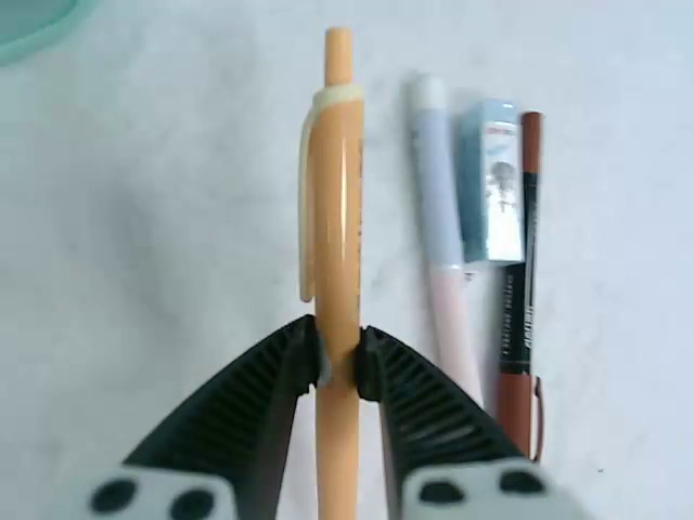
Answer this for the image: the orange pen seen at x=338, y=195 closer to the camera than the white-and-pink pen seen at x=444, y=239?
yes
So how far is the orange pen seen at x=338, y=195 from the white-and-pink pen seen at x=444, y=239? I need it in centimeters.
6.5 centimeters
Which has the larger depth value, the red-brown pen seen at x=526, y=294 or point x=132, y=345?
the red-brown pen seen at x=526, y=294
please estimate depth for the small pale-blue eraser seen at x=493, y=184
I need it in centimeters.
17.8 centimeters
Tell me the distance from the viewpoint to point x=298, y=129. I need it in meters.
0.166 meters
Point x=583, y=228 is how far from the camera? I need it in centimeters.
19.9 centimeters
